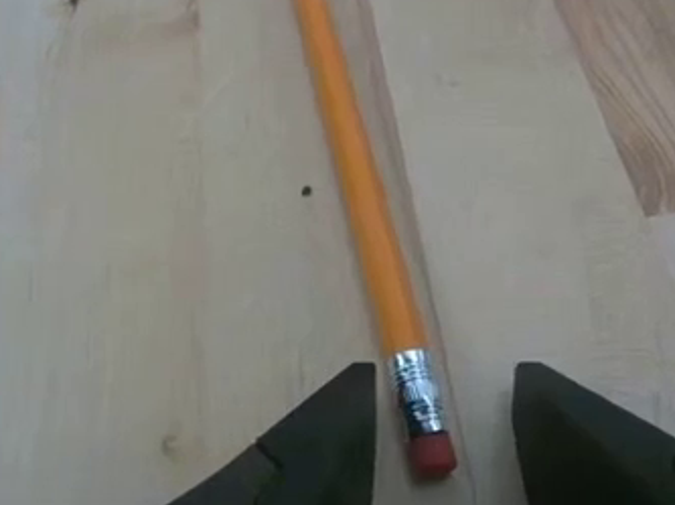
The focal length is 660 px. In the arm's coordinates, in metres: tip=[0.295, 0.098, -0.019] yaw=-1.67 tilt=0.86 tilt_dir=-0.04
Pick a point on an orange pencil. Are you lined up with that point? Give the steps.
Orange pencil: pixel (341, 136)
Spot straight below the gripper: (447, 386)
Gap right in the image ≈ -0.019 m
Gap up in the image ≈ 0.054 m
Image right, in the arm's axes = (cos(yaw), sin(yaw)) = (cos(-1.67), sin(-1.67)) = (-0.099, -0.995)
Image up, in the arm's axes = (-sin(yaw), cos(yaw)) = (0.995, -0.099)
Move = gap right · image right + gap up · image up = -0.019 · (-0.099, -0.995) + 0.054 · (0.995, -0.099) = (0.056, 0.014) m
New position = tip + move = (0.295, 0.098) + (0.056, 0.014) = (0.351, 0.112) m
Length of the move = √(0.056² + 0.014²) = 0.058 m
Lined up (within 0.02 m)? 0.058 ≥ 0.02, so no
